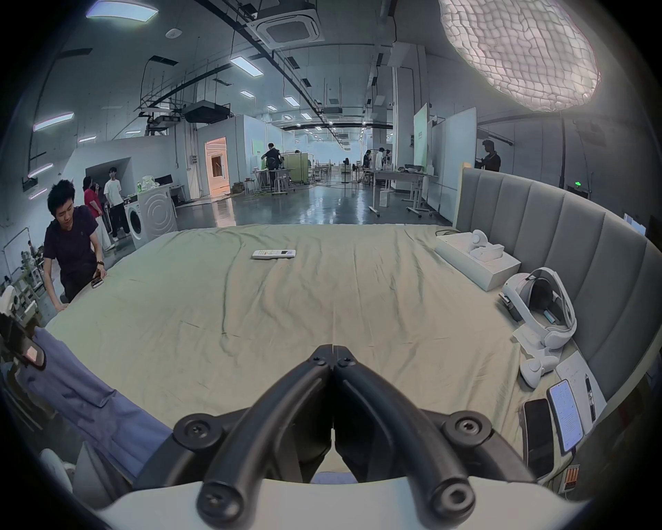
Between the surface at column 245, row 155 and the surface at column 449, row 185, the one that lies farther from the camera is the surface at column 245, row 155.
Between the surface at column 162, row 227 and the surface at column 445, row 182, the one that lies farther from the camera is the surface at column 445, row 182.
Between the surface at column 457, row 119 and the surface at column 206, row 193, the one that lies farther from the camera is the surface at column 206, row 193.
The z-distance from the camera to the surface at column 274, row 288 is 52 centimetres.
